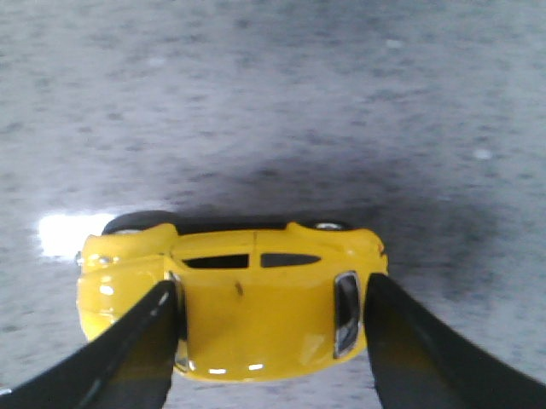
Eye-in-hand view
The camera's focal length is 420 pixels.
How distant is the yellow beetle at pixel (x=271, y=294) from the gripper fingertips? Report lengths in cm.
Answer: 0.8 centimeters
